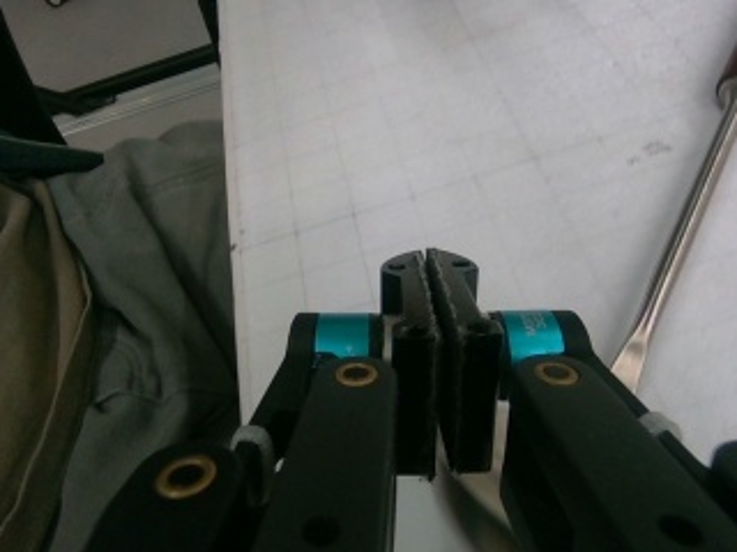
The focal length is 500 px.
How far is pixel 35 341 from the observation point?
24.0cm

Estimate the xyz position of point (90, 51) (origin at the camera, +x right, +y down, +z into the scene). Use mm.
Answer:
(-876, -710, 1573)

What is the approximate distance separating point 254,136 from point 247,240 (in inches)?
2.28

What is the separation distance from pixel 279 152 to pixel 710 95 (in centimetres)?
17.0

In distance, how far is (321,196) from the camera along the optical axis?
0.663 ft

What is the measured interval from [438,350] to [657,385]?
9.3 cm

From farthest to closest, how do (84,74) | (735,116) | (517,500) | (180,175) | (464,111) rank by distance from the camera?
(84,74) → (180,175) → (464,111) → (735,116) → (517,500)

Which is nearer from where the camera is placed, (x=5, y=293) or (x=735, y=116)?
(x=735, y=116)

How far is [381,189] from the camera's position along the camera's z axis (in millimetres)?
196

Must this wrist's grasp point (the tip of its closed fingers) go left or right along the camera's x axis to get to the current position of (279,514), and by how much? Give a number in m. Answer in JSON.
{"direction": "left", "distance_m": 0.019}

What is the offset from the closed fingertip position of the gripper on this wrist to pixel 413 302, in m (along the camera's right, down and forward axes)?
(-0.002, -0.003, -0.025)

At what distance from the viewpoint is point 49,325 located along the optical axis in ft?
0.823

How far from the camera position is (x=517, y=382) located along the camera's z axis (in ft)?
0.227

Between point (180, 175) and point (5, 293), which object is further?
point (180, 175)

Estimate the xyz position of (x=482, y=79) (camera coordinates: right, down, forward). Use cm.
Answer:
(4.9, -8.4, 21.3)

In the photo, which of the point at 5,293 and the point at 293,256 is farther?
the point at 5,293

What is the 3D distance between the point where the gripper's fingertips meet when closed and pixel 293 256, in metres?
0.089

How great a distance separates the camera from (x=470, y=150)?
195 mm

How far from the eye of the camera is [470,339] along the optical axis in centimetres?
7.6

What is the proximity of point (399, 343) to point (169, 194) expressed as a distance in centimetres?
26.6

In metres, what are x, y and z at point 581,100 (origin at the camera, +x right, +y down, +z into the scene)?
(0.084, -0.069, 0.195)

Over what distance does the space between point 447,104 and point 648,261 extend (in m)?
0.103

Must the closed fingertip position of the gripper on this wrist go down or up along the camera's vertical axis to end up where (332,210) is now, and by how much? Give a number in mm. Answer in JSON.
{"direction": "up", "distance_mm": 34}

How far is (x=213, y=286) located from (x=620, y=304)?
0.713ft

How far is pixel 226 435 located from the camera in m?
0.261

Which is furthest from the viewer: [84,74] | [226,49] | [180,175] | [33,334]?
[84,74]

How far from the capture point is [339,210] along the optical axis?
196mm
